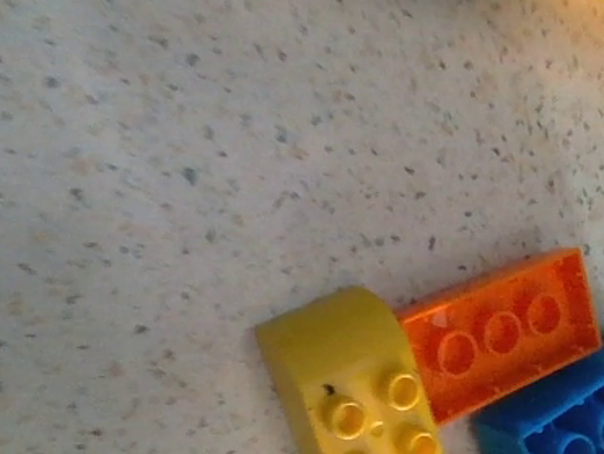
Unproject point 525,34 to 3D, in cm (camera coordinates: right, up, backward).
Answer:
(6.7, 5.8, -20.2)

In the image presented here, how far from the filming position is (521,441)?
0.554 ft

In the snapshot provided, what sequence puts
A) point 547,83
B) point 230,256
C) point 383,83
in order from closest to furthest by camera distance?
point 230,256 < point 383,83 < point 547,83

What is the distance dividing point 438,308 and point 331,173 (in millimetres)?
46

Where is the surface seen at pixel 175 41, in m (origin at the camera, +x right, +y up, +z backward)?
(-0.032, 0.046, -0.158)

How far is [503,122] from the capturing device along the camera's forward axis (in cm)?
19.8

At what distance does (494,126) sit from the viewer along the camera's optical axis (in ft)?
0.65

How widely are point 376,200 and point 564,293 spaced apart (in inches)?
2.55

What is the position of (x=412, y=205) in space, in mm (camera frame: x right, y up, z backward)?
(31, 6, -184)

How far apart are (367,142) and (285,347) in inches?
2.43

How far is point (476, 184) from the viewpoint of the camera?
0.634 feet

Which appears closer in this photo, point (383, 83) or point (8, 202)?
point (8, 202)

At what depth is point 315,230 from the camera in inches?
6.74

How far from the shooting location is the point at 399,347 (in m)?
0.16

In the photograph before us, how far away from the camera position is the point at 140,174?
153 mm

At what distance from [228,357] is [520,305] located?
0.282ft

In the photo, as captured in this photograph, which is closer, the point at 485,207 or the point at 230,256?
the point at 230,256

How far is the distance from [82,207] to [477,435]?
12.9 cm

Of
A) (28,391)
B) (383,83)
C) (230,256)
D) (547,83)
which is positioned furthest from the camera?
(547,83)

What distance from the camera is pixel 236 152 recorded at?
16.3cm

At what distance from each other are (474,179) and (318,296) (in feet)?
0.20

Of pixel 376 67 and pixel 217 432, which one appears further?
pixel 376 67

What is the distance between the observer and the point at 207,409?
157 millimetres
